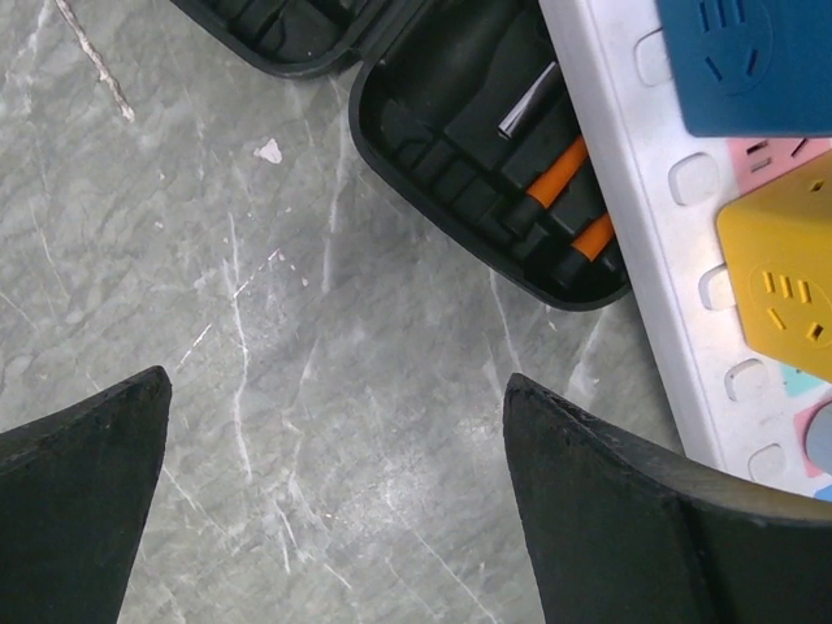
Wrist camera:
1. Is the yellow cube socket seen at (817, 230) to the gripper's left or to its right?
To bring the tool in line with the yellow cube socket seen at (817, 230), nudge it right.
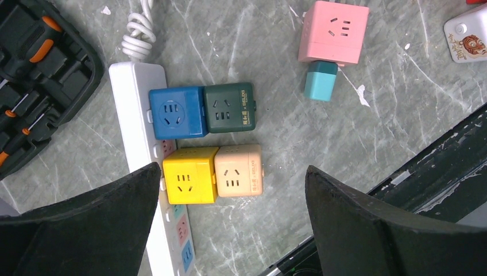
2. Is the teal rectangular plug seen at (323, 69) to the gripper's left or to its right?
To bring the tool in line with the teal rectangular plug seen at (323, 69), nudge it right.
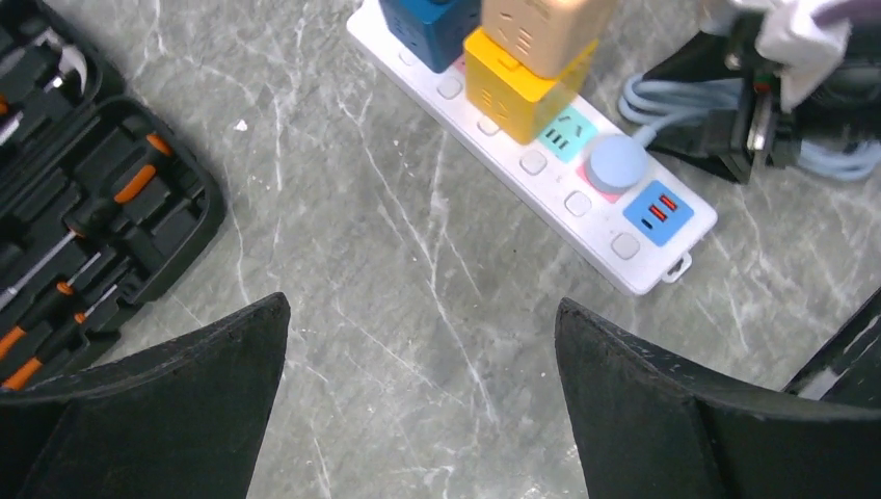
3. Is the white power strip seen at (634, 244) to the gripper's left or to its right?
To bring the tool in line with the white power strip seen at (634, 244), nudge it right.
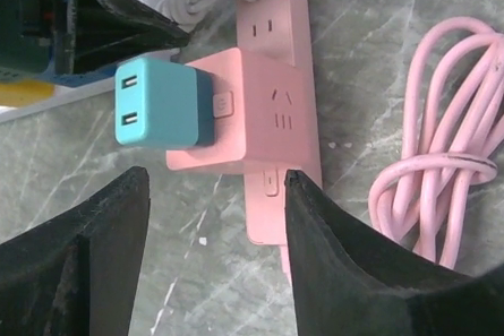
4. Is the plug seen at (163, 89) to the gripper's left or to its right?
To bring the tool in line with the plug seen at (163, 89), nudge it left.
